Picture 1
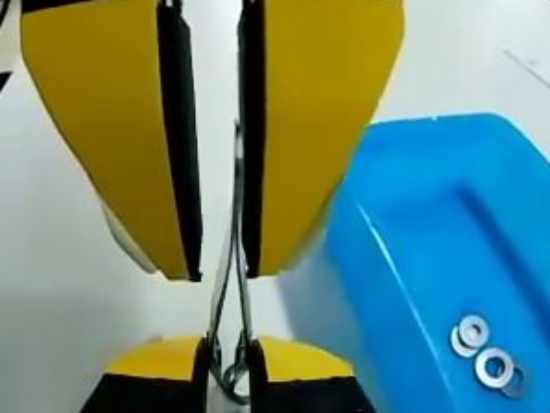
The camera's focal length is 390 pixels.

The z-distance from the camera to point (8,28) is two hundred twenty-seven centimetres.
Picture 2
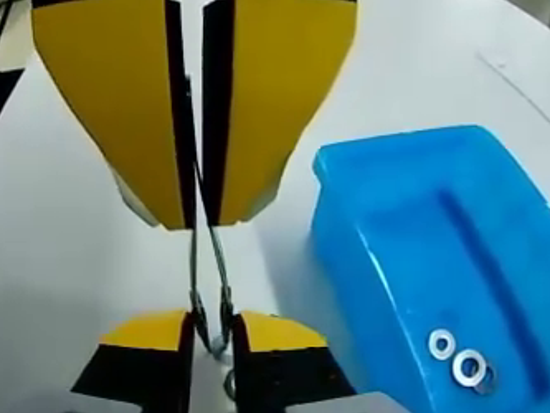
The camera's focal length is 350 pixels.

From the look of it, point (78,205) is nineteen centimetres from the camera.
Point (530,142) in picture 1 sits eighteen centimetres from the camera.
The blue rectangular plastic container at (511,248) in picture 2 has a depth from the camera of seventeen centimetres.
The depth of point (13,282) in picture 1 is sixteen centimetres.
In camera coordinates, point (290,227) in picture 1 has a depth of six centimetres.
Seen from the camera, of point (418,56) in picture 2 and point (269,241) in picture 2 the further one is point (418,56) in picture 2.
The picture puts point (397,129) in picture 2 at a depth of twenty-six centimetres.
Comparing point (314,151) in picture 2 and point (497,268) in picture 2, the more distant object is point (314,151) in picture 2.
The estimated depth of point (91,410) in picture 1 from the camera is seven centimetres.
